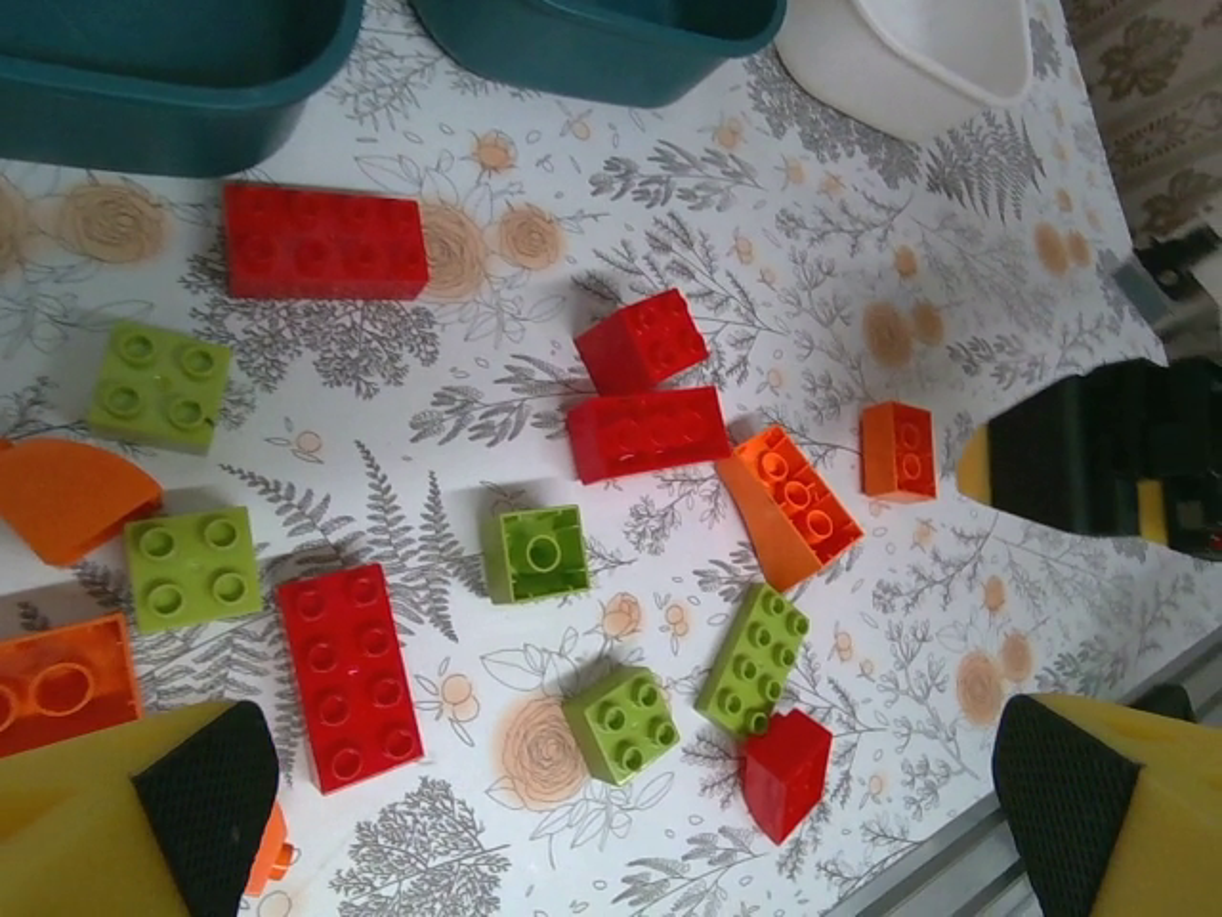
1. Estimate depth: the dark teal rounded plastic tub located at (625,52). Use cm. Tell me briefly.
I'd say 29.3 cm.
